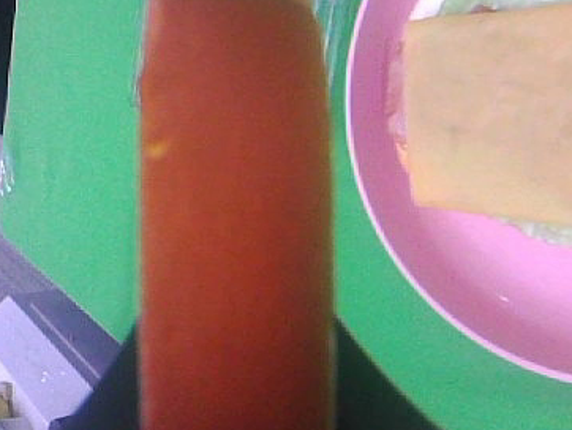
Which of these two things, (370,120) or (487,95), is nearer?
(487,95)

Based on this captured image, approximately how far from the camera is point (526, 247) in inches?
13.20

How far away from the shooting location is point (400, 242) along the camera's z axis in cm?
35.6

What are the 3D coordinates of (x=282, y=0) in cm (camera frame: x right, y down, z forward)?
(0.0, -2.2, 7.9)

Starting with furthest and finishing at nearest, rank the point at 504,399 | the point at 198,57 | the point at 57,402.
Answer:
the point at 57,402 > the point at 504,399 > the point at 198,57

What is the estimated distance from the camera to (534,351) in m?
0.316

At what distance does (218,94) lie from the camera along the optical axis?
0.237ft

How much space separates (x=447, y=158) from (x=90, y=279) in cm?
38.4

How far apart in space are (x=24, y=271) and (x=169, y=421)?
2490mm

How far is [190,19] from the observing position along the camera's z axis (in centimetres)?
7.4

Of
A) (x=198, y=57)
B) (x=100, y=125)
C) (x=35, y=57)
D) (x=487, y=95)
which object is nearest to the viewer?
(x=198, y=57)

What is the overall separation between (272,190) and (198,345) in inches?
0.62

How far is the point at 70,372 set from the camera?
1.297m

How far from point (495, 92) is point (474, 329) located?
0.094m

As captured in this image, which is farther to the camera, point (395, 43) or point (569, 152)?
point (395, 43)

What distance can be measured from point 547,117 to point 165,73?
24.8cm

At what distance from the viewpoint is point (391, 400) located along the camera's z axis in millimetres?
92

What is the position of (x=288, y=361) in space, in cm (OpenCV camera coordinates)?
(0.0, 1.3, 7.5)

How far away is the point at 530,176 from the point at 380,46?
0.336 ft

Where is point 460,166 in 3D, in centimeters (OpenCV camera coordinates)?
(7.0, -2.0, 32.8)

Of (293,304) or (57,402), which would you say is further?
(57,402)

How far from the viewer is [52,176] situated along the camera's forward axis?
0.682 m

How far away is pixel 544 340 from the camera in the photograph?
321mm
